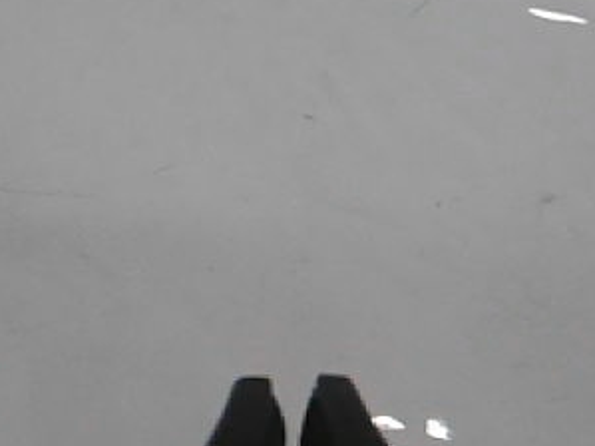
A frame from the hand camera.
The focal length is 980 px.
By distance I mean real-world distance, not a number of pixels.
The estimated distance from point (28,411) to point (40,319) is 17 mm.
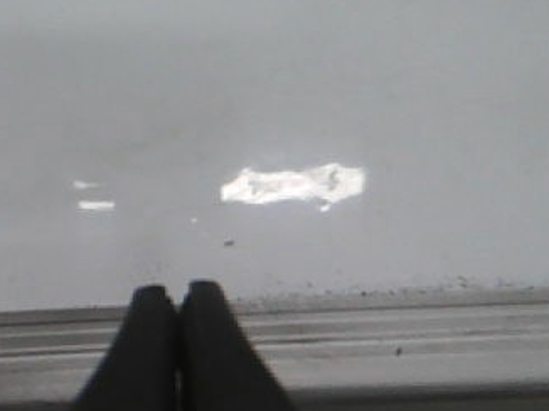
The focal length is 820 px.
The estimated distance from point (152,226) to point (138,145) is 17 mm.
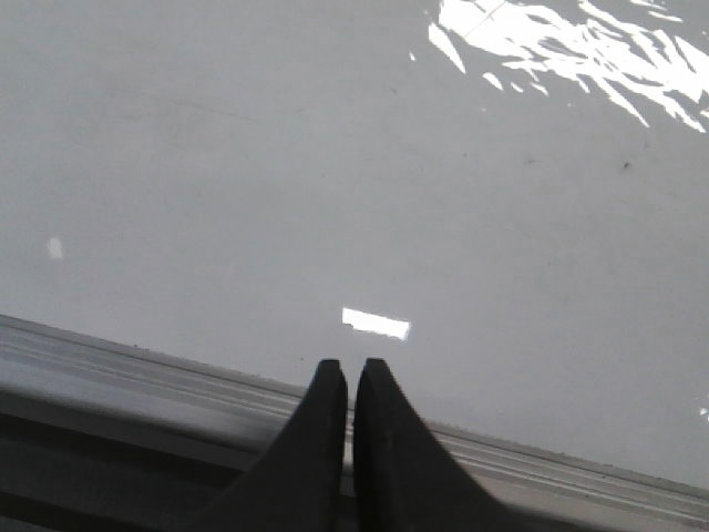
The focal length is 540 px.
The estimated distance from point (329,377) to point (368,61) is 114 mm.
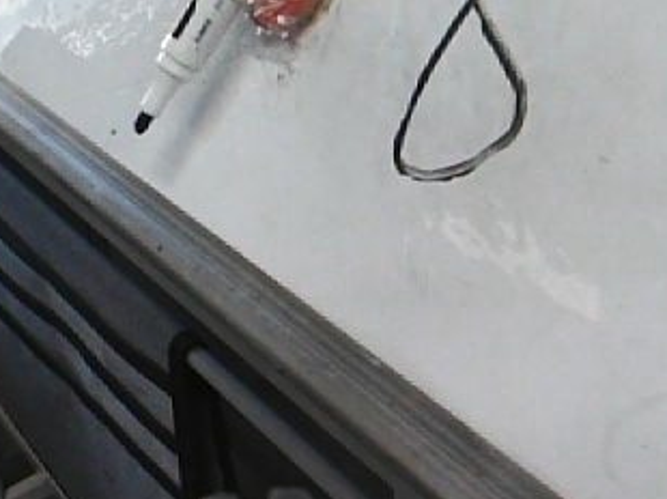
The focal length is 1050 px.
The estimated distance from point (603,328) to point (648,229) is 24 mm.
